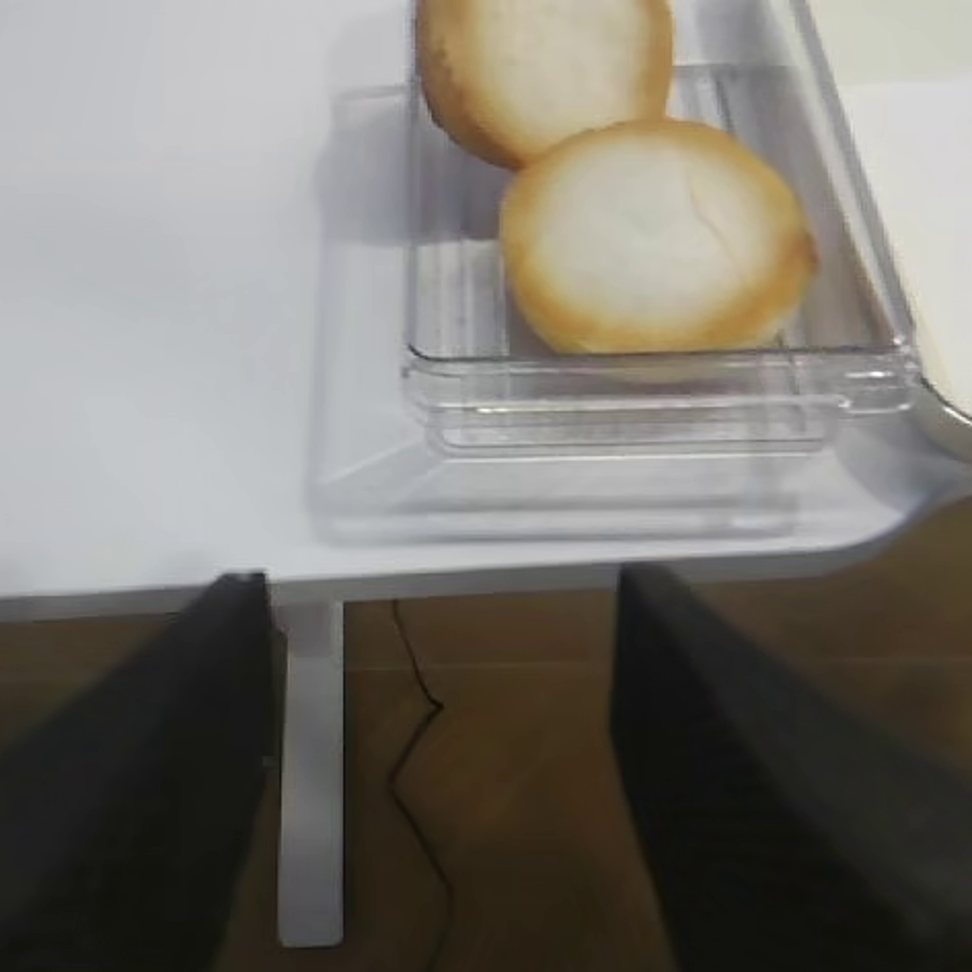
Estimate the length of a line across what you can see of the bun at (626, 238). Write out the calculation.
Actual span ≈ 9.3 cm
Edges: (502, 243), (808, 231)
Span in the image = √((808 − 502)² + (243 − 231)²) = 306 px
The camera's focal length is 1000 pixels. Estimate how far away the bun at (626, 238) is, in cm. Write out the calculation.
Distance from the camera = focal length × actual span / span in the image = 1000 × 9.3 / 306 = 30.4 cm
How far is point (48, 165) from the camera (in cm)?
39.6
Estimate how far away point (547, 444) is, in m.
0.284
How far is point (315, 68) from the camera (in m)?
0.418
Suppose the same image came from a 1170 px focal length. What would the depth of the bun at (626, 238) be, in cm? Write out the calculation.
Distance from the camera = focal length × actual span / span in the image = 1170 × 9.3 / 306 = 35.6 cm
